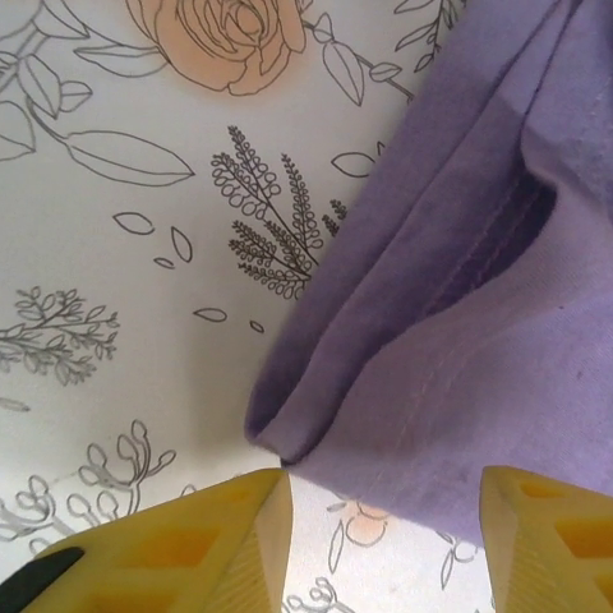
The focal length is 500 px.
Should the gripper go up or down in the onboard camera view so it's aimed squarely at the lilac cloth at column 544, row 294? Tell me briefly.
Up.
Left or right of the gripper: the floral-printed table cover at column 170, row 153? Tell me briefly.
left
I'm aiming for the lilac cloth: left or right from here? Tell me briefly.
Right, no doubt.
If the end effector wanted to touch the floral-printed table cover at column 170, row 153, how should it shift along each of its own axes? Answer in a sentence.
Move the gripper 1.5 inches to the left, 2.3 inches up and 0.9 inches forward.
